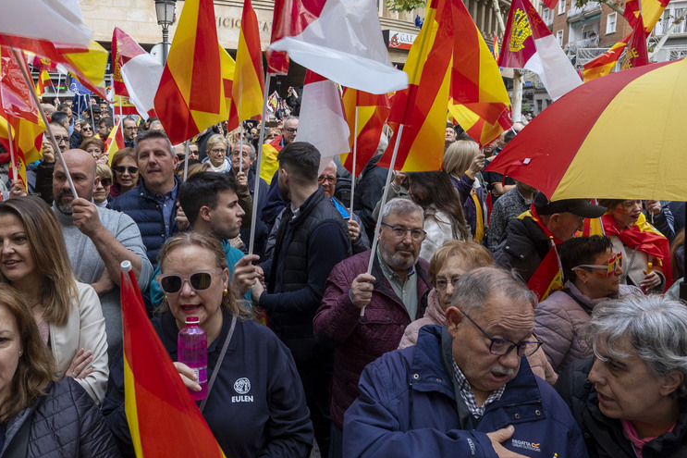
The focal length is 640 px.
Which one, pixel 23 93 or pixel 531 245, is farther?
pixel 23 93

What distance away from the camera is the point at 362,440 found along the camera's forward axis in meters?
2.05

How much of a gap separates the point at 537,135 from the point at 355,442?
153 cm

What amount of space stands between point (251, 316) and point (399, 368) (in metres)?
0.87

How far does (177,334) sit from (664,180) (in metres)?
1.87

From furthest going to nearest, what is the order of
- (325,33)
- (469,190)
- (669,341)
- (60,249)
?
(469,190) > (325,33) > (60,249) > (669,341)

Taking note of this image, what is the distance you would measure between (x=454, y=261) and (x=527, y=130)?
0.68 m

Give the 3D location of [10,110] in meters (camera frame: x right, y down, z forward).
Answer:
(-2.46, -0.87, 4.48)

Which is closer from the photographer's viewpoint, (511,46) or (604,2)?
(511,46)

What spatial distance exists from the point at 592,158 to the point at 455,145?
3207 mm

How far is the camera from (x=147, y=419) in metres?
1.93

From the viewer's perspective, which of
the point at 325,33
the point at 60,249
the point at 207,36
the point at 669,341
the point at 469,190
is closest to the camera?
the point at 669,341

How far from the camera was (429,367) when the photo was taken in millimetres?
2163

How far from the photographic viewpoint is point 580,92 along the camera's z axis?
2887 millimetres

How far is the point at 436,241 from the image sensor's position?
4207 millimetres

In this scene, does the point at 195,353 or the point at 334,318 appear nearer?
the point at 195,353

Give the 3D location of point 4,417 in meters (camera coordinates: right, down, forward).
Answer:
(-1.09, 0.61, 2.00)

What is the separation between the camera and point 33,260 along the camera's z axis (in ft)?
8.69

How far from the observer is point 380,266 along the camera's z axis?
336cm

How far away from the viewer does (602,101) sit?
2.64 metres

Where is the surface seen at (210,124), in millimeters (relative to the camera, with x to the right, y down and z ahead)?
(-885, -695, 4157)

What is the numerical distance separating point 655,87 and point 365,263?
4.92ft

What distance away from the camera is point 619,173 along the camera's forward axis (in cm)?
239
